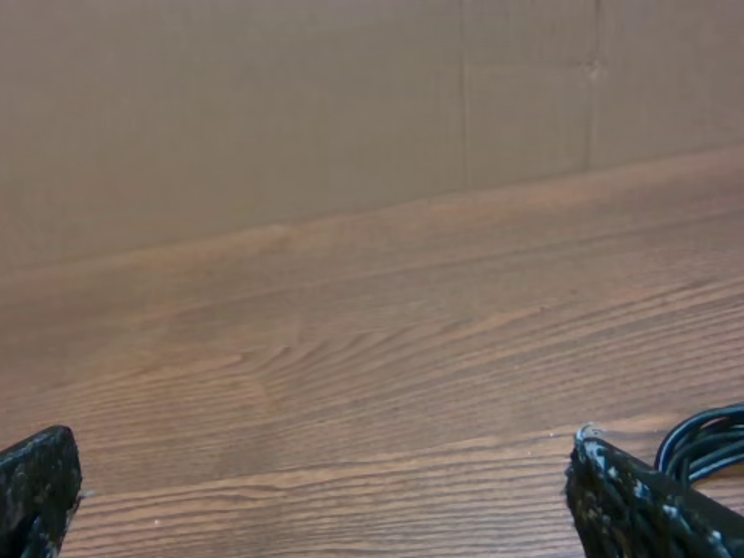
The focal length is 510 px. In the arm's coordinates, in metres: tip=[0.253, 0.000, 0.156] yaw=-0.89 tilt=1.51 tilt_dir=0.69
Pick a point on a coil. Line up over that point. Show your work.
Coil: pixel (741, 434)
Spot straight below the gripper: below the picture
Error right in the picture ~ 0.187 m
Error up in the picture ~ 0.113 m
Picture right, in the arm's axes = (cos(yaw), sin(yaw)) = (cos(-0.89), sin(-0.89)) = (0.629, -0.777)
Picture up, in the arm's axes = (-sin(yaw), cos(yaw)) = (0.777, 0.629)
Move = error right * picture right + error up * picture up = 0.187 * (0.629, -0.777) + 0.113 * (0.777, 0.629) = (0.205, -0.074) m
Target = tip + move = (0.253, 0.000) + (0.205, -0.074) = (0.458, -0.074) m
Distance to move = sqrt(0.205**2 + (-0.074)**2) = 0.218 m
Lined up to begin with (within 0.02 m)? 0.218 >= 0.02, so no
